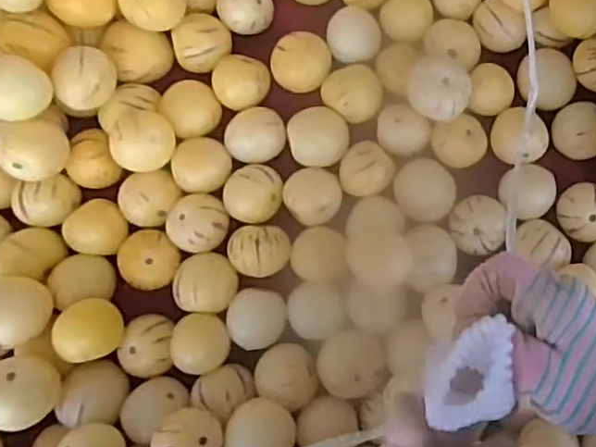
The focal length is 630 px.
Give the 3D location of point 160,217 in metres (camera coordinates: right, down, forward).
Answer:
(-0.105, -0.010, 0.569)

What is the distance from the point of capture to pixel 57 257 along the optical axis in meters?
0.585

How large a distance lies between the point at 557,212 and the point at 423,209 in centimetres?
11.5

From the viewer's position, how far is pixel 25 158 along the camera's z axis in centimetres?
55.1

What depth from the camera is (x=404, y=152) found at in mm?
538

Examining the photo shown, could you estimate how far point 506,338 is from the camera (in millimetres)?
288

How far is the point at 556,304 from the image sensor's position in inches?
11.94

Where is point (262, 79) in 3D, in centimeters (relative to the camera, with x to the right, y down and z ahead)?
(-2.5, -12.8, 55.6)

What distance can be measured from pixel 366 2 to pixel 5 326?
377 mm

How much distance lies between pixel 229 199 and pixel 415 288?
173 mm

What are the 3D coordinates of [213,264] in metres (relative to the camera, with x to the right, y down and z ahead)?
(-0.060, 0.029, 0.550)

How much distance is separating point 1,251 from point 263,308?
0.212m

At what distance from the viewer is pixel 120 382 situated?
559mm

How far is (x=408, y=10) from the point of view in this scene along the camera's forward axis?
0.531m

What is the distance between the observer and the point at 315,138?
0.546 m

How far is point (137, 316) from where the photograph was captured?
0.572 metres

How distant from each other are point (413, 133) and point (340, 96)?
7.0 cm

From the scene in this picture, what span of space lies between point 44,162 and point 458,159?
0.332 metres
